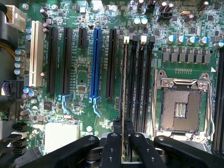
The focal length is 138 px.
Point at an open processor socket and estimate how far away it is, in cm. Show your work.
Position in the image: (182, 109)
Edge pixels: (152, 105), (211, 108)
Apparent span = √((211 - 152)² + (108 - 105)²) = 59 px
Actual span ≈ 7.7 cm
Distance from the camera = focal length · actual span / apparent span = 138 · 7.7 / 59 = 18.0 cm
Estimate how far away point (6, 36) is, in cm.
18.3
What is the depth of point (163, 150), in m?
0.098
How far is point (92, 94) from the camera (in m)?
0.181
